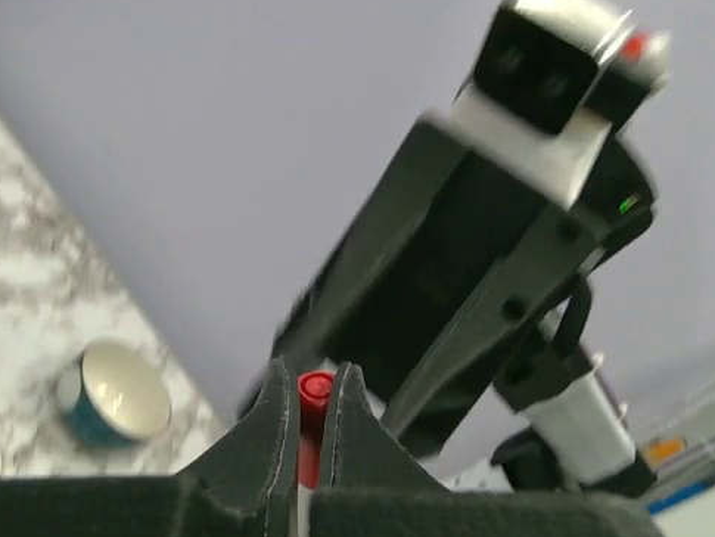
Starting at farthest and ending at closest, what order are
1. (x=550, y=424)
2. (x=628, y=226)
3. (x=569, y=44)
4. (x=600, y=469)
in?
(x=600, y=469) > (x=550, y=424) > (x=628, y=226) > (x=569, y=44)

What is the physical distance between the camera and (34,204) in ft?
2.377

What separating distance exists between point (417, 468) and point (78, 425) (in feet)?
1.771

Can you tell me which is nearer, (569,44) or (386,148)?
(569,44)

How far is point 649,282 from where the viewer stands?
768mm

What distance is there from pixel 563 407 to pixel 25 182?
2.277 feet

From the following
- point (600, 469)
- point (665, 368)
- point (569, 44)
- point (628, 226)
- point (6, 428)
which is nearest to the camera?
point (569, 44)

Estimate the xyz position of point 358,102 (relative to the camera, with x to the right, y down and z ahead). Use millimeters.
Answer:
(1, -210, 749)

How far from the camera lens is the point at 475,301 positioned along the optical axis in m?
0.187

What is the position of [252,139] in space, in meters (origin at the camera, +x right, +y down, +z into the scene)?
(-0.139, -0.170, 0.774)

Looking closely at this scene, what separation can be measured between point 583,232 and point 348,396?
0.117m

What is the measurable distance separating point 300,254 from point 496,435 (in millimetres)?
379

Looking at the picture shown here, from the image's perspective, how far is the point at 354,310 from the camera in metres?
0.179

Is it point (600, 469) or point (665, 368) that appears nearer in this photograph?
point (600, 469)

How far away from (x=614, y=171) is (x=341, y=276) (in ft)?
0.501

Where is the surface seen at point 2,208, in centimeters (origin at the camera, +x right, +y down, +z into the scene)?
(-41.4, -6.9, 66.5)

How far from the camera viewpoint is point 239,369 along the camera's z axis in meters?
0.822

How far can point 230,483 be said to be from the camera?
73 millimetres

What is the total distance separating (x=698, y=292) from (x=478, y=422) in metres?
0.338

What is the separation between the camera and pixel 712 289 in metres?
0.761

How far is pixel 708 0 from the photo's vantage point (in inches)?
27.27

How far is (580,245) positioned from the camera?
0.634 feet
